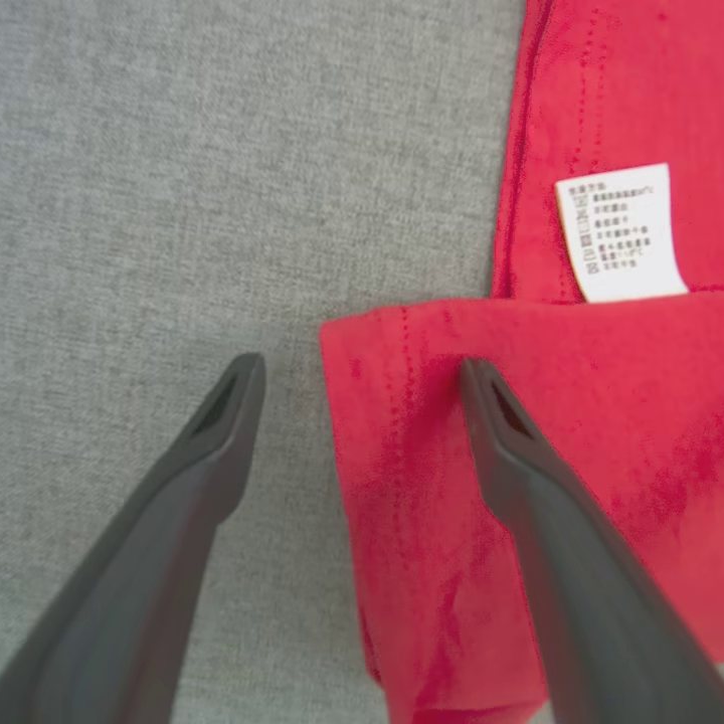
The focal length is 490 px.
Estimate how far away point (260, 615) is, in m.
0.124
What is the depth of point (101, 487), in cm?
11.8
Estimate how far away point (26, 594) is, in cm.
12.1
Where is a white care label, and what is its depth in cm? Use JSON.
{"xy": [620, 230], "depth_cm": 11.3}
